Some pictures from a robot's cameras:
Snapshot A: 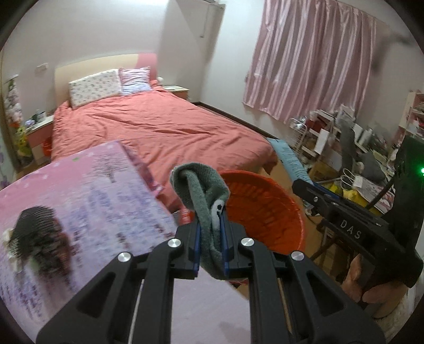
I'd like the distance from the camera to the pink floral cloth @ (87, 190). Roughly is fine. approx. 0.27 meters
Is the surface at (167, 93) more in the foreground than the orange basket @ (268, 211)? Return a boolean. false
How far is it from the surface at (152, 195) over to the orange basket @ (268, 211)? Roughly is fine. approx. 0.30 meters
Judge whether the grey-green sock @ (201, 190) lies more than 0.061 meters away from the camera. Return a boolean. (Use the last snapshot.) true
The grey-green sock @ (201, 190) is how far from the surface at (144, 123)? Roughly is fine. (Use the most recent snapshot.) approx. 1.19 meters
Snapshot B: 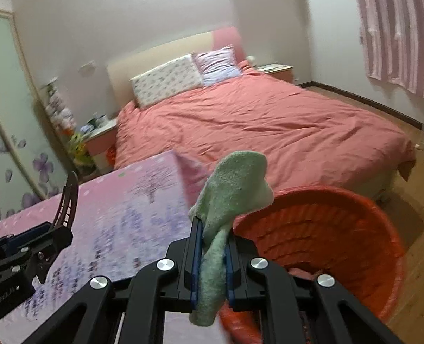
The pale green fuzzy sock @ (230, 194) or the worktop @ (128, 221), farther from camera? the worktop
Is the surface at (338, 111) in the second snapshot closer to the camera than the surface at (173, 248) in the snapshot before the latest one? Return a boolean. false
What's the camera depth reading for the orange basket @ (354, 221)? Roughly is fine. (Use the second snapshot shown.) approx. 0.30 meters
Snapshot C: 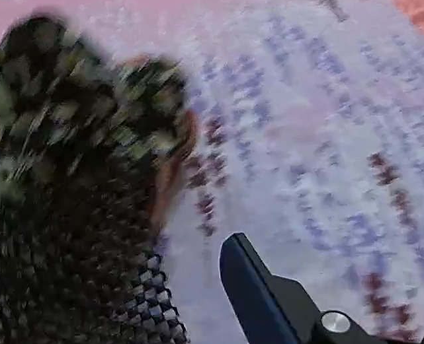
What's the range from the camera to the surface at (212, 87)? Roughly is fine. approx. 0.24 meters
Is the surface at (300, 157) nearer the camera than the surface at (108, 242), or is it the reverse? the surface at (108, 242)
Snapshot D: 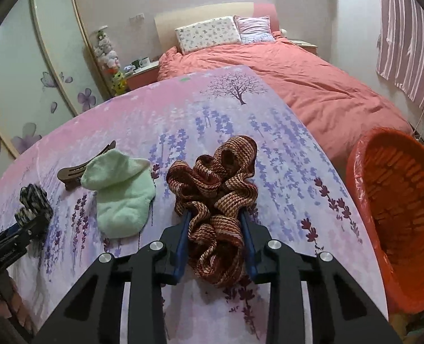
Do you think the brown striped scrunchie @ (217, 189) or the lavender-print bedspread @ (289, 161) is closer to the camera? the brown striped scrunchie
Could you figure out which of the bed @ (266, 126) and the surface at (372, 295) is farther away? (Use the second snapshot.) the bed @ (266, 126)
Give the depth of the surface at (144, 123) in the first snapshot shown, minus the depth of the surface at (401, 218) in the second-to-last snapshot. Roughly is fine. 0.95 meters
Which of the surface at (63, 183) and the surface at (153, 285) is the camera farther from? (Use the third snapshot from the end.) the surface at (63, 183)
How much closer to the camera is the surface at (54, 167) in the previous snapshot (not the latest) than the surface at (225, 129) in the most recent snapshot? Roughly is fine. 0.07 meters
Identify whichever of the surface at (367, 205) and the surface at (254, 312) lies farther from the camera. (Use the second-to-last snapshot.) the surface at (367, 205)
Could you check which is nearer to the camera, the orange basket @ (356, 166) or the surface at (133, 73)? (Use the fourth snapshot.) the orange basket @ (356, 166)
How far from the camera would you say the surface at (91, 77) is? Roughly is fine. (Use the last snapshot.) approx. 1.50 meters
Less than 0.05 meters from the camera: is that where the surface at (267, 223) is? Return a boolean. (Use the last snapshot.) false
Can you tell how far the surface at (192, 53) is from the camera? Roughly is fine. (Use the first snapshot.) approx. 2.27 meters
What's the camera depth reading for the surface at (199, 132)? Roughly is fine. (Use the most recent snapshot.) approx. 0.20 meters
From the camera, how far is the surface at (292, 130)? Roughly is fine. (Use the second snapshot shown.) approx. 1.02 meters
